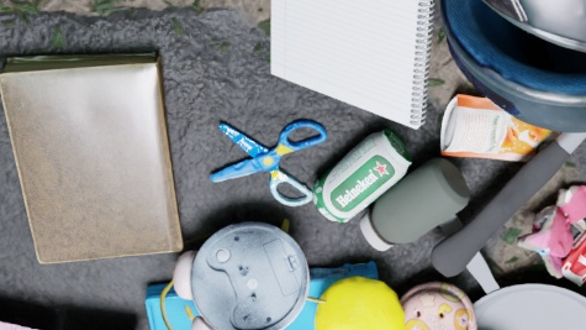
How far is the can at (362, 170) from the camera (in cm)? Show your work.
Endpoints: (320, 214), (402, 142)
True size ≈ 10.9 cm
Apparent size = √((402 - 320)² + (214 - 142)²) = 109 px
Focal length ≈ 1130 px
Distance = focal length × true size / apparent size = 1130 × 10.9 / 109 = 113.0 cm
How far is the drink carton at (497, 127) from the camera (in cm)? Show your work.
Endpoints: (440, 124), (550, 132)
True size ≈ 11.2 cm
Apparent size = √((550 - 440)² + (132 - 124)²) = 110 px
Distance = focal length × true size / apparent size = 1130 × 11.2 / 110 = 115.1 cm
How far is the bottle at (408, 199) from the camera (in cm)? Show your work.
Endpoints: (363, 236), (463, 177)
True size ≈ 11.7 cm
Apparent size = √((463 - 363)² + (236 - 177)²) = 116 px
Distance = focal length × true size / apparent size = 1130 × 11.7 / 116 = 114.0 cm
